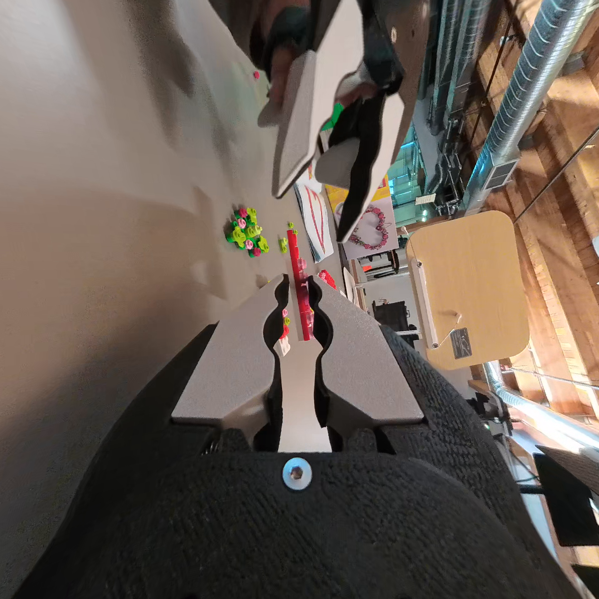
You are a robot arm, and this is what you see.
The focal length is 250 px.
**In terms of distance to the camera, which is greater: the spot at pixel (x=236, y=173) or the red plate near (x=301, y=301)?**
the spot at pixel (x=236, y=173)

